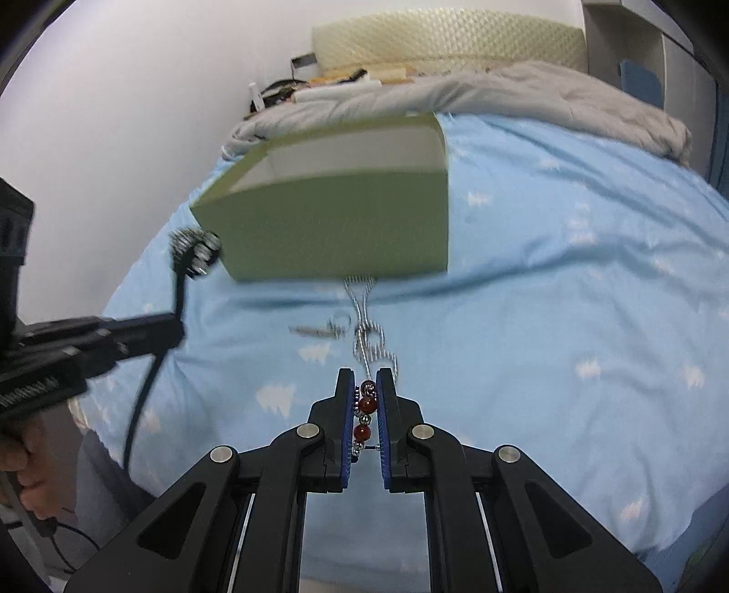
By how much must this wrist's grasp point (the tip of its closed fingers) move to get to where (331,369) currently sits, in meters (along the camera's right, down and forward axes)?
(-0.024, 0.013, 0.079)

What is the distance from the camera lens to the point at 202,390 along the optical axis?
21.1 cm

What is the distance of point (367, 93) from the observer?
1.996 ft

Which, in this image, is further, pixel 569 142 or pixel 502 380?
pixel 569 142

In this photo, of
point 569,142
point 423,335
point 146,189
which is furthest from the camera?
point 146,189

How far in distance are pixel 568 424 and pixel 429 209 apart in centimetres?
18.1

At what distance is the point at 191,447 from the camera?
0.177 meters

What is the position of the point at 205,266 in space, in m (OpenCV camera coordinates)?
(-0.086, -0.021, 0.137)

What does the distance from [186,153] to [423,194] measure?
4.381ft

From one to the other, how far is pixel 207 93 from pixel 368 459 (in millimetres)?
1676

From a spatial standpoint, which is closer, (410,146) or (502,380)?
(502,380)

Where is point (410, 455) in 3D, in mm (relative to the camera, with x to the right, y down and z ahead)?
(14, 43, 71)

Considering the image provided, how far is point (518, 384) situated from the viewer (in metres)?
0.165

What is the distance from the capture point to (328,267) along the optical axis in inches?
10.06

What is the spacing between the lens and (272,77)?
137.6 cm

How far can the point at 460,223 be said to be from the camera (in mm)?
291

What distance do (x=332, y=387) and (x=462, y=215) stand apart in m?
0.236

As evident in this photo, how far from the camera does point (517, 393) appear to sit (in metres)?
0.162

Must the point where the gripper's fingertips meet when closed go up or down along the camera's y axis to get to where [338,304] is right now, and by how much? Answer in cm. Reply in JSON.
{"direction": "up", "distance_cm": 3.6}

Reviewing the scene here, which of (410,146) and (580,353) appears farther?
(410,146)

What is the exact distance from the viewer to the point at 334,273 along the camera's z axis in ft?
0.852

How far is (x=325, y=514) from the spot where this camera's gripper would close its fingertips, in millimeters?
97

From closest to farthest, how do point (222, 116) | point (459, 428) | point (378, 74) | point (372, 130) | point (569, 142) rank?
point (459, 428) → point (372, 130) → point (569, 142) → point (378, 74) → point (222, 116)

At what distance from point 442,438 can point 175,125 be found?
1459 mm

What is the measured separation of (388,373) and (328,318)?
5.27 inches

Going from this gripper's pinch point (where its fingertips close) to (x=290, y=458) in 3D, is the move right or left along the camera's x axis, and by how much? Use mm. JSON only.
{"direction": "left", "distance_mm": 20}

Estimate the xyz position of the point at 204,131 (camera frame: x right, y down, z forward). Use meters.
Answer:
(-0.796, -0.878, 1.054)
